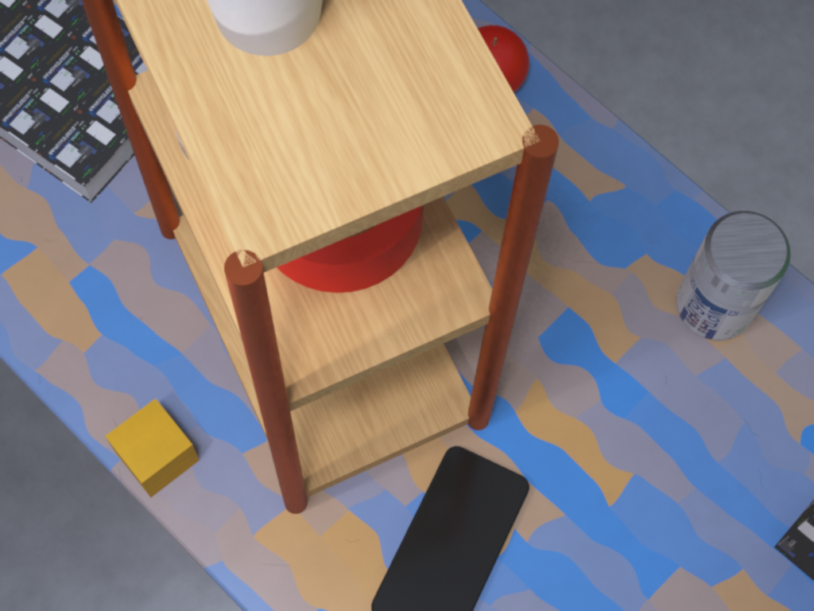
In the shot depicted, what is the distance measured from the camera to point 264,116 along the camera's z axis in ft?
2.430

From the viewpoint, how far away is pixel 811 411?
47.53 inches

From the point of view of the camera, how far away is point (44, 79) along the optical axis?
1.265 metres

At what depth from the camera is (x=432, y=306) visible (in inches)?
37.83

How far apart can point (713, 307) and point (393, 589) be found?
0.334 meters

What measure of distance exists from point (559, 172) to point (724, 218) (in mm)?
190

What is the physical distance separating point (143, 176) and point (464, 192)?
0.935 feet

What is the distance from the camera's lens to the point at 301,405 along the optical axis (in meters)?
0.951

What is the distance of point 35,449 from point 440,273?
129.4cm

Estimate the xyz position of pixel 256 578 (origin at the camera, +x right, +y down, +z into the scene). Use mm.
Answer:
(-117, 213, 1151)

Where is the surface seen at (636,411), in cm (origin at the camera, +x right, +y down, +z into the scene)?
(18.7, 8.7, 120.4)

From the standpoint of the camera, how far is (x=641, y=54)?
7.758 ft

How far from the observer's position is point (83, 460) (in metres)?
2.112

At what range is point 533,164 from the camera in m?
0.743

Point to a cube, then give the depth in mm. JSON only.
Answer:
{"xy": [153, 448], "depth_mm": 1137}

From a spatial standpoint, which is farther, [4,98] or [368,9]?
[4,98]

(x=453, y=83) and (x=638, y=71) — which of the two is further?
(x=638, y=71)

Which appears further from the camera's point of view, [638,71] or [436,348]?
[638,71]
